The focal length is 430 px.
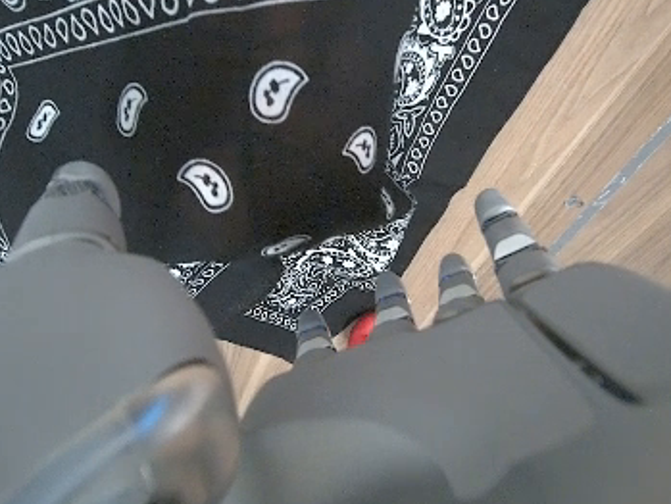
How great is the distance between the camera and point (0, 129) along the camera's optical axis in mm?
205

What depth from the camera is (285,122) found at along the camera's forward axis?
0.497ft

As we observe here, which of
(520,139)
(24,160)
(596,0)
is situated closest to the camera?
(24,160)

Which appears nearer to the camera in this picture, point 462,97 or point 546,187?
point 462,97

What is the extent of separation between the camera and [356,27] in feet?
0.50

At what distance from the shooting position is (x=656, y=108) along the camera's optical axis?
0.34m

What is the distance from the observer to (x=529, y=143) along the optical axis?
336 mm

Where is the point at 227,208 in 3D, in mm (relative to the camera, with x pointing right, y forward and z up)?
(-41, 162, 16)

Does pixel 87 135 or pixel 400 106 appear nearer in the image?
pixel 87 135

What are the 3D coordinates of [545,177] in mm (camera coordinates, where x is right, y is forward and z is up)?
(178, 369, 59)

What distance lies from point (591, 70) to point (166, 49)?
28.7 cm

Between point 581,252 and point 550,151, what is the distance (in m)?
0.17

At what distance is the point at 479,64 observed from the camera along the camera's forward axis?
10.84 inches

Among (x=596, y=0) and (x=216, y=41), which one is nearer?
(x=216, y=41)

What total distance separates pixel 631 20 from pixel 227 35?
274mm

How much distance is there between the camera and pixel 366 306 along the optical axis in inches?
17.44

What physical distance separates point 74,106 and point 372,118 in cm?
13.0

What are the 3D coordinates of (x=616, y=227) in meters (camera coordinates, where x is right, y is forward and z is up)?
(0.285, 0.447, 0.024)

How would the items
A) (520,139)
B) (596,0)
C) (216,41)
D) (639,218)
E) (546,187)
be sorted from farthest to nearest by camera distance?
(639,218), (546,187), (520,139), (596,0), (216,41)

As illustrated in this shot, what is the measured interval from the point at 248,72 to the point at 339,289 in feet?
0.93

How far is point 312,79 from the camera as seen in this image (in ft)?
0.49

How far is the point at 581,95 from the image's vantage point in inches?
12.29

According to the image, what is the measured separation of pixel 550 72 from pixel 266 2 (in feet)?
0.77
